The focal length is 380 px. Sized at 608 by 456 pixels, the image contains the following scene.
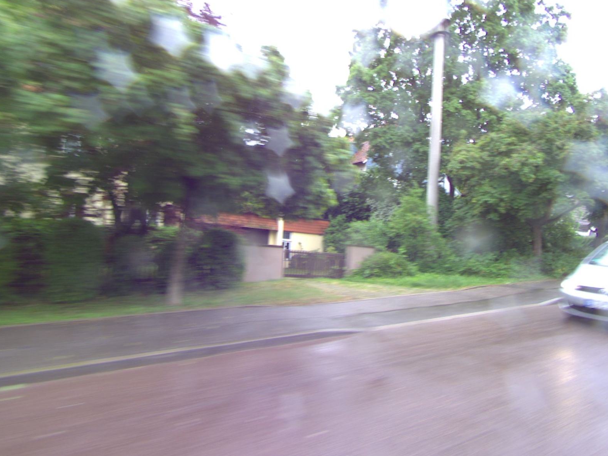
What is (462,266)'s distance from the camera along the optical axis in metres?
13.2

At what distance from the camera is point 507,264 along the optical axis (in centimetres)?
1322

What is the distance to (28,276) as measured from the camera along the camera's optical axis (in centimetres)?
987

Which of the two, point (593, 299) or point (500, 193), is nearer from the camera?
point (593, 299)

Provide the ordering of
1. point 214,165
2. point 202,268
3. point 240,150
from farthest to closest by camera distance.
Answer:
point 202,268
point 240,150
point 214,165

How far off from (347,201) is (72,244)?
2054 cm

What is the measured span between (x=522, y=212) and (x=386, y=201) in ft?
38.2

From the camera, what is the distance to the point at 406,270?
13043 mm

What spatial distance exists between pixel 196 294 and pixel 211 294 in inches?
14.6

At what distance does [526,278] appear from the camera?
12219mm

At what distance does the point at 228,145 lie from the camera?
6.58 metres

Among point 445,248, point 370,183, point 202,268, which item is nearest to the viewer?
point 202,268

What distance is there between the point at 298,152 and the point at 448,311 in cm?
413

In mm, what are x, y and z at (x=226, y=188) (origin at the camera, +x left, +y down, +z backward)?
(1561, -765, -7662)

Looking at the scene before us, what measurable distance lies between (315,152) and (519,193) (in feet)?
29.5

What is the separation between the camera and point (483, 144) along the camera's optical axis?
1415 centimetres

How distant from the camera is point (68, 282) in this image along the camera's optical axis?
7.84 meters

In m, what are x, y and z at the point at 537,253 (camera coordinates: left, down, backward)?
(-8.24, 0.88, -13.74)

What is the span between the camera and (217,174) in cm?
662

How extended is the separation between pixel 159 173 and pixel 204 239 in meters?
2.86

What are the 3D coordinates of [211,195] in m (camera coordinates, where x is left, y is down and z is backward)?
(1.82, -0.62, -7.42)

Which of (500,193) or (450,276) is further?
(500,193)

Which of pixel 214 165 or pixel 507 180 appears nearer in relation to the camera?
pixel 214 165
